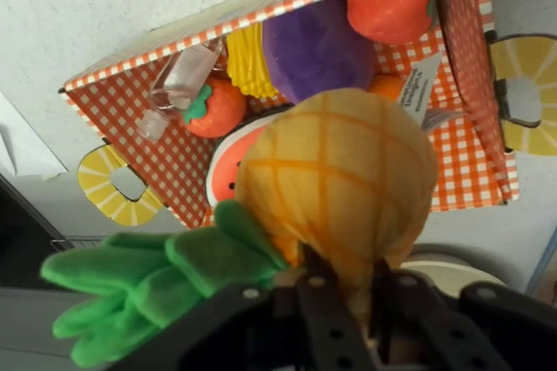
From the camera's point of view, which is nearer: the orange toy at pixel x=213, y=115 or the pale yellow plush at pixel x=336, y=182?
the pale yellow plush
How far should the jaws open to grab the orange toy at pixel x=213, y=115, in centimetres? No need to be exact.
4 cm
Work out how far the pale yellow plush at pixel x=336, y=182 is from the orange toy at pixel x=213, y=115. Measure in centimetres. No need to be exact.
24 cm
